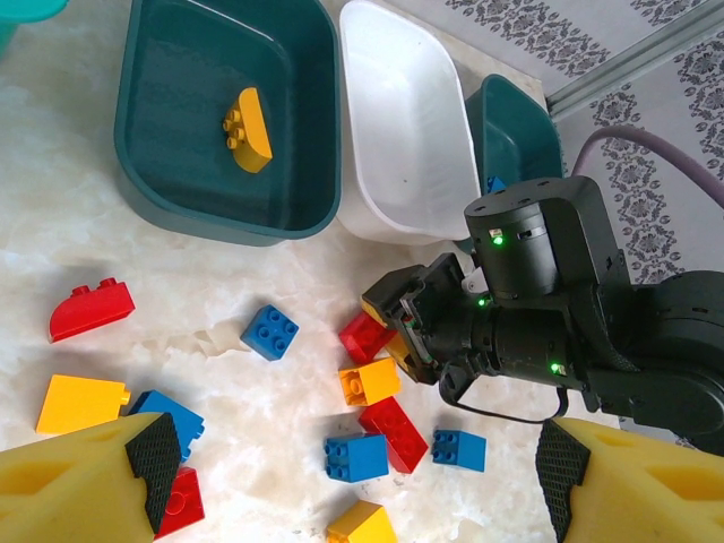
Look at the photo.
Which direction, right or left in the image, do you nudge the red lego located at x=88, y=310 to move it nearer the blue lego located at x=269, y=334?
right
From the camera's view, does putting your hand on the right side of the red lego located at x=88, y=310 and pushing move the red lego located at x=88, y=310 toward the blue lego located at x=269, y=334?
no
